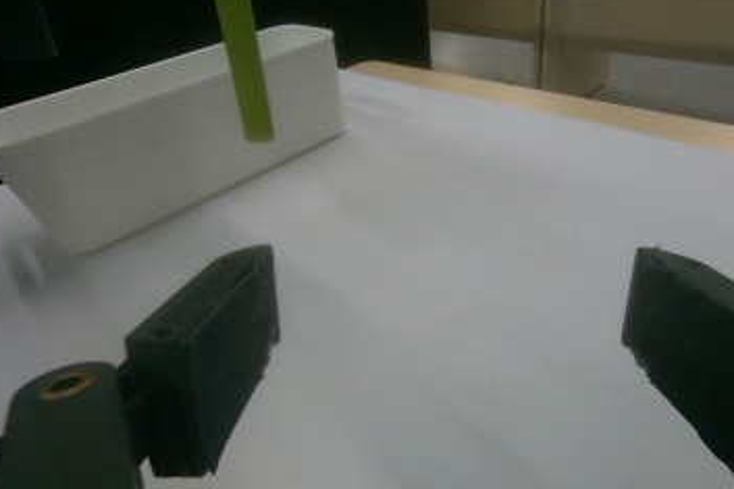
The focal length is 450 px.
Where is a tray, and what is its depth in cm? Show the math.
Position in the image: (154, 123)
Edge pixels: (14, 190), (340, 90)
Apparent size = sqrt((340 - 14)^2 + (190 - 90)^2) = 341 px
Actual size ≈ 25.8 cm
Depth = focal length * actual size / apparent size = 450 * 25.8 / 341 = 34.0 cm
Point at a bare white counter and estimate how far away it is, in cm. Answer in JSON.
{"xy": [466, 240], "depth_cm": 30.3}
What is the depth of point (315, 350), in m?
0.24
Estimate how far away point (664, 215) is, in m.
0.30
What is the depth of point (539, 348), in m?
0.23
